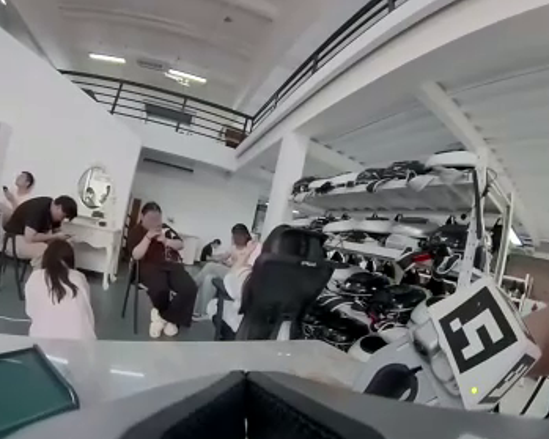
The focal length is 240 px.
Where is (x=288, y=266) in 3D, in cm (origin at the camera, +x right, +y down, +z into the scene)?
(7.5, 23.8, 119.6)

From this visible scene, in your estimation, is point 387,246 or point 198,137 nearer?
point 387,246

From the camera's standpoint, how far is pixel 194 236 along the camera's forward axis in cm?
566.2

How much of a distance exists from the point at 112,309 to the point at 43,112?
9.786 feet

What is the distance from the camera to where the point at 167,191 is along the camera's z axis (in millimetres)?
5422

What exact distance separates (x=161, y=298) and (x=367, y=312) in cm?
156.0

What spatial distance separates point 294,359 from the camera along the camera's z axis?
0.613 metres

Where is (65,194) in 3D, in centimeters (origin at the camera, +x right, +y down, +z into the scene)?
(-282.3, -44.7, 256.4)

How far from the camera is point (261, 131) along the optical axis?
3719mm

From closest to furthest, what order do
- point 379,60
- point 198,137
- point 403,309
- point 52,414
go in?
point 52,414 → point 403,309 → point 379,60 → point 198,137

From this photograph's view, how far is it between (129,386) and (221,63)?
843.9 cm

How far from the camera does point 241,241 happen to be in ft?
8.798

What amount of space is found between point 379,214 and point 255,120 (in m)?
4.001

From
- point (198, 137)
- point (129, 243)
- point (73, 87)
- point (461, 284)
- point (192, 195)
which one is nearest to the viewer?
point (461, 284)

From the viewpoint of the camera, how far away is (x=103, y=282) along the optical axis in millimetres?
2471

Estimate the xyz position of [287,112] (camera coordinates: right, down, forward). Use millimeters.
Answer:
(177, -1373, 3003)

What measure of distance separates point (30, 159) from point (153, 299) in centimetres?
287.6

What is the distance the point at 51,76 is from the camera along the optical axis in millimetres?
2385

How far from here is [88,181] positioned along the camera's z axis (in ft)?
8.976

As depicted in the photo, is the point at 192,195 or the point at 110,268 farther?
the point at 192,195

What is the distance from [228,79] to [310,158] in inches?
225.89

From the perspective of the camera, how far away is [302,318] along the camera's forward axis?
140.1cm

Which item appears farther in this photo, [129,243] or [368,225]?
[129,243]
